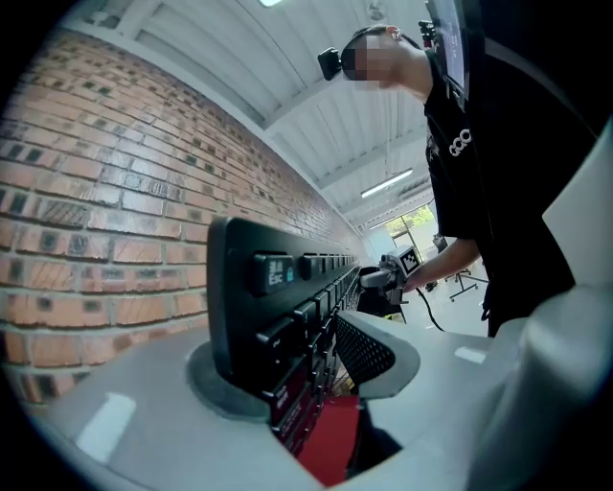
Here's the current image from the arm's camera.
### is the camera less than 0.2 m away from pixel column 207, row 209
no

### is the camera less than 1.6 m away from pixel column 328, row 211
no

### is the camera less than 4 m away from pixel column 329, row 186
yes

